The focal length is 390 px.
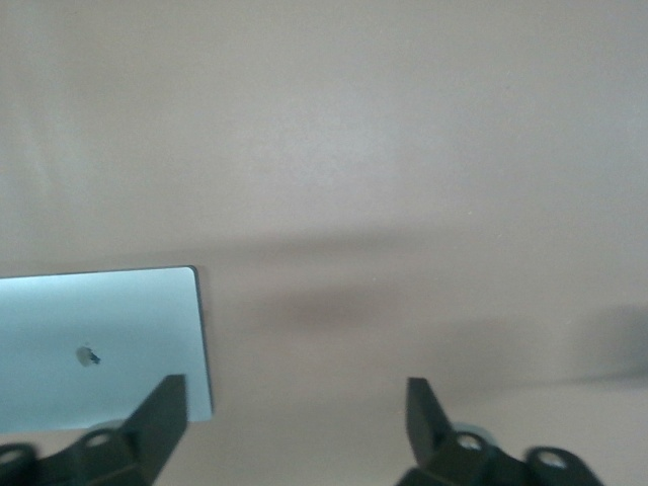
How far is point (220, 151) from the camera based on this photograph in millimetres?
482

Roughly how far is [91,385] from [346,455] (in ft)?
1.171

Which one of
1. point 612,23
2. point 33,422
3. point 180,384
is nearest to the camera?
point 180,384

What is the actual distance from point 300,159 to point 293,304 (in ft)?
0.607

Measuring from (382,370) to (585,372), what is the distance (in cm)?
27.9

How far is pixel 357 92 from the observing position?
474 millimetres

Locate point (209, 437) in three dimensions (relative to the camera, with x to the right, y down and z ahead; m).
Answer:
(-0.162, 0.267, 0.537)

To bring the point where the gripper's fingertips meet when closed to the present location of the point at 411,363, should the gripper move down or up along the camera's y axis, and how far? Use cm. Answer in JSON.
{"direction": "down", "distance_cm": 10.0}

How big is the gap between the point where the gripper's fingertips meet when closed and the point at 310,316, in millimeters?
352

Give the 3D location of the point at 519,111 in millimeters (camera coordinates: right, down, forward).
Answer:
(238, -164, 479)

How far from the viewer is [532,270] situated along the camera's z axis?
0.508 metres

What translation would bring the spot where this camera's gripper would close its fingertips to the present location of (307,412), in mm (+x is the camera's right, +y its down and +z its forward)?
(-16, 170, 369)

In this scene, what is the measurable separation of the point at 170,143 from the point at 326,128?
0.633ft

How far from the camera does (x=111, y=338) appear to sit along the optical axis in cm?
50.5

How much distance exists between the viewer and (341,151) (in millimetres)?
484

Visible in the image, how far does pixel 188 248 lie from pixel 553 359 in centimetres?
50.7

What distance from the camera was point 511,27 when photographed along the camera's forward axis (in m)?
0.465

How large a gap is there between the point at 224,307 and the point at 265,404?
0.146 metres

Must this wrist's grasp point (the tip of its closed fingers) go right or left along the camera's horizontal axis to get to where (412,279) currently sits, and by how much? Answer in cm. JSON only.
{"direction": "right", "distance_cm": 12.2}

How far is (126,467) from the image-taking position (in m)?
0.092

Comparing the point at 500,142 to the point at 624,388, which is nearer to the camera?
the point at 500,142

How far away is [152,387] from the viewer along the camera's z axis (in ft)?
1.691

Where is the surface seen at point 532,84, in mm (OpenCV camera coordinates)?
(251, -196, 474)

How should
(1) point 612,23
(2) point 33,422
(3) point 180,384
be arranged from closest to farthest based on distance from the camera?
(3) point 180,384, (1) point 612,23, (2) point 33,422

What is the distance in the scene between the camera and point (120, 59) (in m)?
0.466

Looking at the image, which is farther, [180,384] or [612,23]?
[612,23]

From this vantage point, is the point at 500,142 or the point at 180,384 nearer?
the point at 180,384
